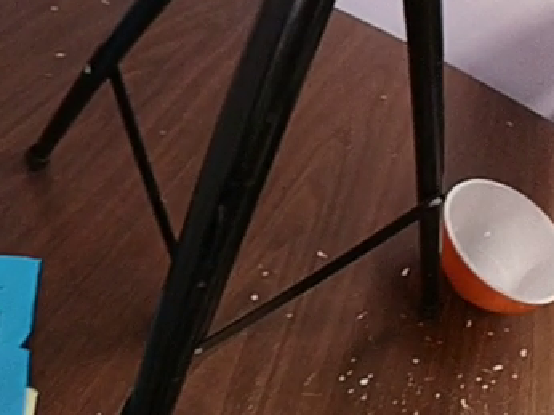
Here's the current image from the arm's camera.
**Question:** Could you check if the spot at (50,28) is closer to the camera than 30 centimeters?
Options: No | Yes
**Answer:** No

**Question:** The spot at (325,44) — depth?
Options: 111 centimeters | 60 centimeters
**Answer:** 60 centimeters

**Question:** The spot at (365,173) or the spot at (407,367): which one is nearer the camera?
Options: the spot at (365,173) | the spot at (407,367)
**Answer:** the spot at (407,367)

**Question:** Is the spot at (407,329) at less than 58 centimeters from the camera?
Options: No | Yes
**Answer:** Yes

